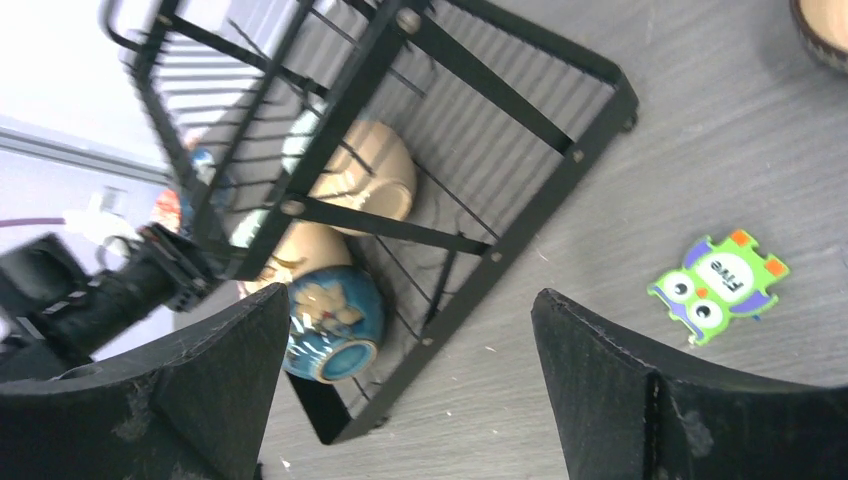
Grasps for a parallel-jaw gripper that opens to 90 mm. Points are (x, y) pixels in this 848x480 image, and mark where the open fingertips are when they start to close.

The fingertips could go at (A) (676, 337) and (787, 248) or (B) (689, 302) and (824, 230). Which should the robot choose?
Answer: A

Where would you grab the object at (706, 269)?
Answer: [[675, 244], [766, 332]]

